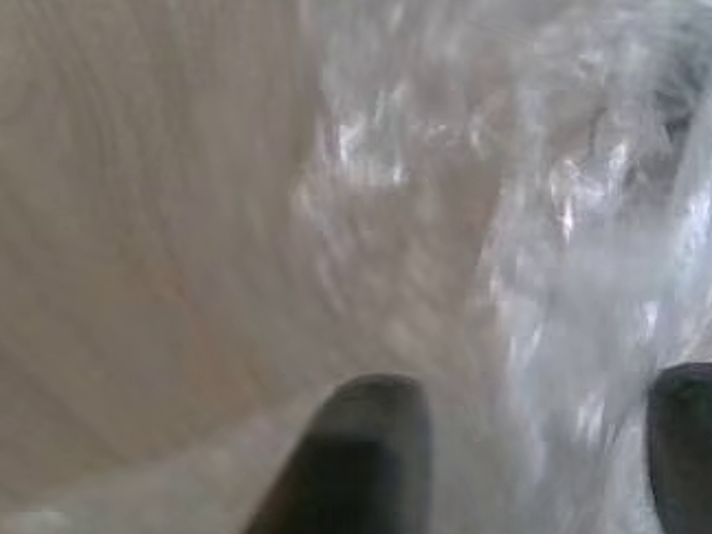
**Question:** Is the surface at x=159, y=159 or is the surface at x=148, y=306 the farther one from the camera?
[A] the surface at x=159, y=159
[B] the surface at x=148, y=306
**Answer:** B

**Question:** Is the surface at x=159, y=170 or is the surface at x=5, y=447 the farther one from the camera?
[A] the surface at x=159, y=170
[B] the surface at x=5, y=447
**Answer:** B

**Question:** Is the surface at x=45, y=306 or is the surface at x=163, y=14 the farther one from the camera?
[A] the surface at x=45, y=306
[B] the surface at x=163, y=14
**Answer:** A

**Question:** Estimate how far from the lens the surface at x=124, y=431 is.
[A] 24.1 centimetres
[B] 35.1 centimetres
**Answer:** B

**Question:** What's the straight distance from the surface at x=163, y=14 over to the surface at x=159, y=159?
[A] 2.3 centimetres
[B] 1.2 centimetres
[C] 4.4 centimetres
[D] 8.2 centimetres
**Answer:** C

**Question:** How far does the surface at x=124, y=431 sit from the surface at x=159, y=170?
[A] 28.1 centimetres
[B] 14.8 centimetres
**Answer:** B

